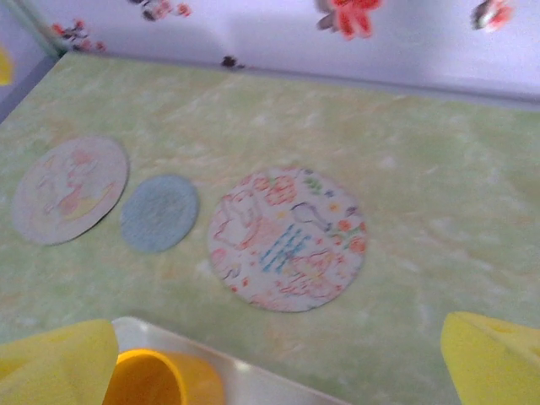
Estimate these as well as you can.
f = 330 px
**distance camera point x=141, y=340
Roughly is fine. Spell it out.**
thirty-four centimetres

**distance camera the floral coaster at x=287, y=239
Roughly is fine. Spell it out.**
thirty-seven centimetres

**distance camera point x=345, y=349
Roughly is fine. Spell it out.**
thirty-one centimetres

**distance camera point x=39, y=81
Roughly is fine. Spell it out.**
sixty-seven centimetres

**distance camera point x=180, y=272
Roughly is fine. Spell it out.**
thirty-seven centimetres

**distance camera point x=278, y=67
Roughly is fine. Spell it out.**
fifty-three centimetres

**Please compare point x=281, y=118 and point x=249, y=330 and say which is nearer to the camera.**
point x=249, y=330

**Point x=281, y=118 from the floral coaster at x=287, y=239, distance? Roughly is fine. Spell it out.**
eighteen centimetres

